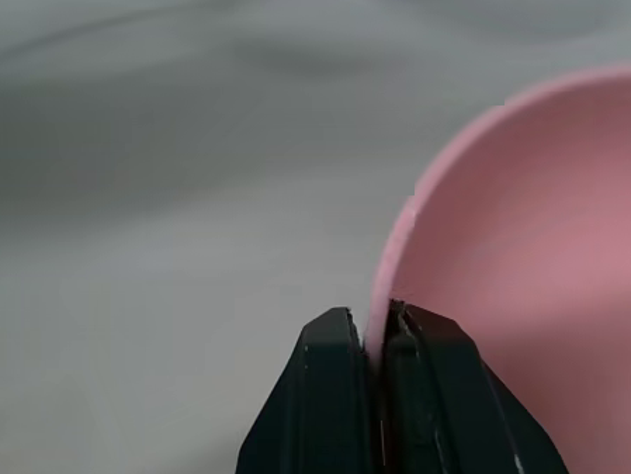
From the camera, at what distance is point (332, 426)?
0.206 feet

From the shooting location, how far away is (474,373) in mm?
68

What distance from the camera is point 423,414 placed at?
0.066 meters

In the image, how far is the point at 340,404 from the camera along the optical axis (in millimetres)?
66

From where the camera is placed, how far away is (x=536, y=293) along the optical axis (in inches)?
5.00

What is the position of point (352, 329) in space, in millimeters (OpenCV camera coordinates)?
(5, 13, 80)

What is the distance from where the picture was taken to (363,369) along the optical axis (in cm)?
7.2

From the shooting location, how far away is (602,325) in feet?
0.434

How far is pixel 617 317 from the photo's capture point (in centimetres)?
13.3

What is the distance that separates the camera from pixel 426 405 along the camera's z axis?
66mm
